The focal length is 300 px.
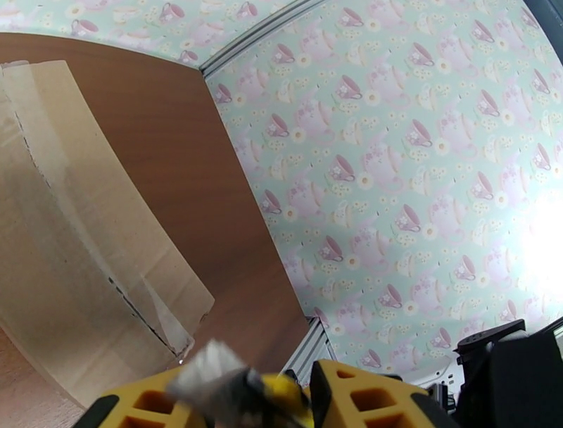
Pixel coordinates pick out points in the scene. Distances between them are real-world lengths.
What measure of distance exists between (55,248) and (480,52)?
796 millimetres

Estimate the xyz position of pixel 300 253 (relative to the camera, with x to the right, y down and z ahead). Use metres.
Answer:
(0.083, 0.080, 0.727)

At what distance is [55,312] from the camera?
12.2 cm

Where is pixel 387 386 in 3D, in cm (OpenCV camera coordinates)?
(3.3, 4.5, 6.6)

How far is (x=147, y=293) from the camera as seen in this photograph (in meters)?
0.176

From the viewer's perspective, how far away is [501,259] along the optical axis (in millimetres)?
505

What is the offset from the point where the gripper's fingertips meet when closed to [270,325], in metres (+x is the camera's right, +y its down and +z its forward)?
(0.005, 0.153, 0.461)

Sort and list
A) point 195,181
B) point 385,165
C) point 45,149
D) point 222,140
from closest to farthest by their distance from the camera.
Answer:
point 45,149 < point 195,181 < point 385,165 < point 222,140

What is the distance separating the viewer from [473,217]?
529 millimetres

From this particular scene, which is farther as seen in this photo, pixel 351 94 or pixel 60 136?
pixel 351 94

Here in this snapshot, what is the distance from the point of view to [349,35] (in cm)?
57.6

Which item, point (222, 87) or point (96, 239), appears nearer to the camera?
point (96, 239)

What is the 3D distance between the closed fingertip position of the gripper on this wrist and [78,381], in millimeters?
113

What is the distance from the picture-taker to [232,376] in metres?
0.073

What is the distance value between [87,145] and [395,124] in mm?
596

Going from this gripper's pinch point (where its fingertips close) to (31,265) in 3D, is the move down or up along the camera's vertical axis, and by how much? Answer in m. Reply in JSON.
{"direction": "up", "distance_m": 0.024}

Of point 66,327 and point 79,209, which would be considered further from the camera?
point 79,209

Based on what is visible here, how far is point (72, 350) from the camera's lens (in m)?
0.121

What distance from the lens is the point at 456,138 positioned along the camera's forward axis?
0.522m

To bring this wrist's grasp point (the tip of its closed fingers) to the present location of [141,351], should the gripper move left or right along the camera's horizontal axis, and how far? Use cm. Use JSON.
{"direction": "left", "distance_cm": 7.9}

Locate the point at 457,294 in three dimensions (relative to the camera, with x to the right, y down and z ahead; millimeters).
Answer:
(443, 171, 564)

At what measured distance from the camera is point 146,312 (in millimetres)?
169

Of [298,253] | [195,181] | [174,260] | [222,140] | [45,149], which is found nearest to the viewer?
[45,149]

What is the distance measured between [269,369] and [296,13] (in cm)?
79.9

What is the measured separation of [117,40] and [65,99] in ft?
1.498

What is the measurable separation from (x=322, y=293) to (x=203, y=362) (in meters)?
0.677

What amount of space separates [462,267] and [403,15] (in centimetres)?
60.3
